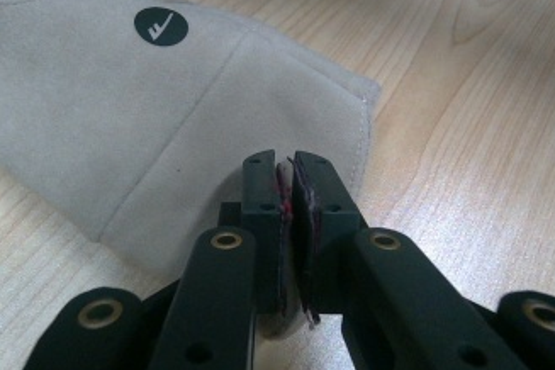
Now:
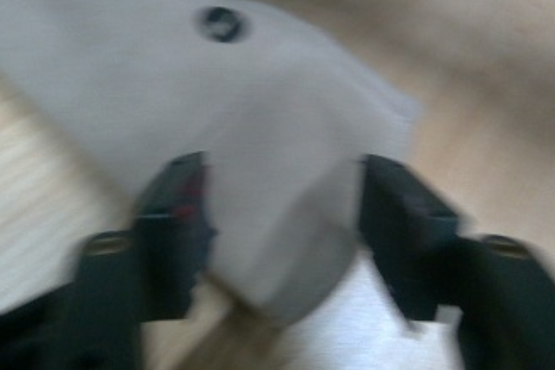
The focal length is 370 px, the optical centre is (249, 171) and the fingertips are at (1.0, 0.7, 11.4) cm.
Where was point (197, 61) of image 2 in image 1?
[141, 71]
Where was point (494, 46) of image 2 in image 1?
[465, 8]
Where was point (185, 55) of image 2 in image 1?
[127, 65]
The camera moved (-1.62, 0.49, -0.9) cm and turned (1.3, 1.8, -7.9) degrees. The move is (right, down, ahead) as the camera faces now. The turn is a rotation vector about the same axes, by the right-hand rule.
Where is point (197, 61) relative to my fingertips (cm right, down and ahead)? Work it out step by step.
In image 1: (141, 71)
Lens distortion: small
With the camera's turn undone = (141, 71) rotated by (-1.3, -1.8, 7.9) degrees = (143, 64)
Parallax in x = 143 − 197 = -54 px
Pixels from centre = 143 − 249 = -106 px
Depth = (focal length × move right − pixels from centre × move ahead) ÷ parallax = (370 × (-1.62) − (-106) × (-0.9)) ÷ (-54) = (-599.4 − 95.4) ÷ (-54) = -694.8 ÷ (-54) = 12.9 cm
Right of the camera = (x − centre x) × depth ÷ focal length = (197 − 249) × 12.9 ÷ 370 = -1.8 cm
Down from the camera = (y − centre y) × depth ÷ focal length = (61 − 171) × 12.9 ÷ 370 = -3.8 cm
Offset = (right, down, depth) − fingertips = (-1.8, -3.8, 12.9) − (1.0, 0.7, 11.4) = (-2.8, -4.5, 1.5) cm
Between the fingers? no
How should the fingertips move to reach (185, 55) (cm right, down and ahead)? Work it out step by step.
In image 1: (127, 65)
Lens distortion: small
With the camera's turn undone = (127, 65) rotated by (-1.3, -1.8, 7.9) degrees = (130, 56)
Parallax in x = 130 − 185 = -55 px
Pixels from centre = 130 − 249 = -119 px
Depth = (focal length × move right − pixels from centre × move ahead) ÷ parallax = (370 × (-1.62) − (-119) × (-0.9)) ÷ (-55) = (-599.4 − 107.1) ÷ (-55) = -706.5 ÷ (-55) = 12.8 cm
Right of the camera = (x − centre x) × depth ÷ focal length = (185 − 249) × 12.8 ÷ 370 = -2.2 cm
Down from the camera = (y − centre y) × depth ÷ focal length = (55 − 171) × 12.8 ÷ 370 = -4.0 cm
Offset = (right, down, depth) − fingertips = (-2.2, -4.0, 12.8) − (1.0, 0.7, 11.4) = (-3.2, -4.7, 1.4) cm
Between the fingers? no
